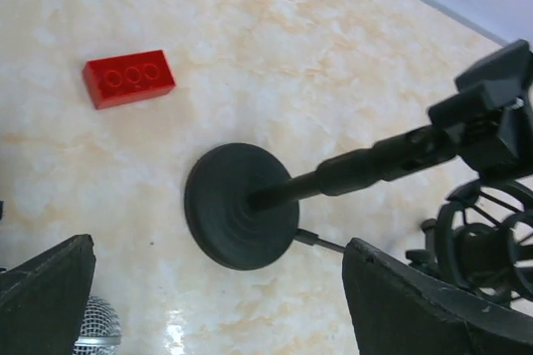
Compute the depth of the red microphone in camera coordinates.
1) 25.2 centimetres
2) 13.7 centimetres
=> 1)
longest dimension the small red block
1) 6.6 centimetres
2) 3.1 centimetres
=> 1)
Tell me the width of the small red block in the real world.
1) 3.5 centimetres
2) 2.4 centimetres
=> 1)
